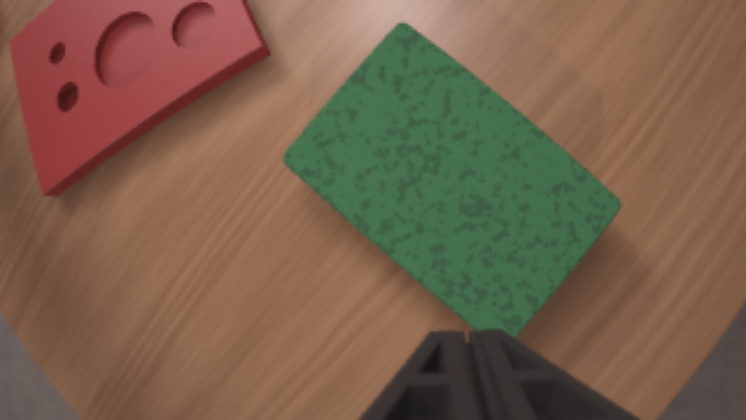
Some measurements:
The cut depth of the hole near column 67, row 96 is 1 centimeter.
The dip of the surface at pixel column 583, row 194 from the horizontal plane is 0 deg.
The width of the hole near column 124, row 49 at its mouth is 4 centimeters.
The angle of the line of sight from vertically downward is 8 deg.
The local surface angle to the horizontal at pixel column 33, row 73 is 0 deg.
